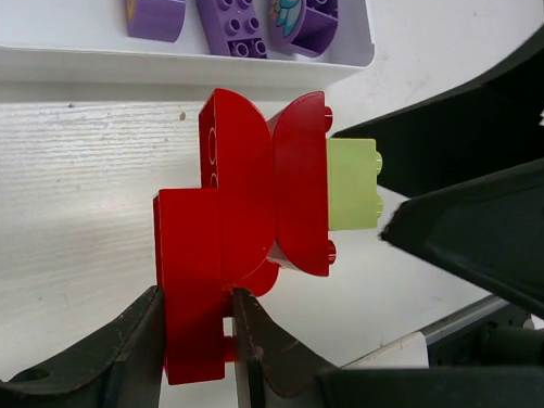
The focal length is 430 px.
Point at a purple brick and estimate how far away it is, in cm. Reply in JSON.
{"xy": [224, 4], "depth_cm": 26.2}
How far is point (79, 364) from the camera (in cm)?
8.1
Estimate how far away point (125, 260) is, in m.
0.25
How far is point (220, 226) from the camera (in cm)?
14.0
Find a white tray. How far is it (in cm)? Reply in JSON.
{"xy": [16, 32], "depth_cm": 22.2}
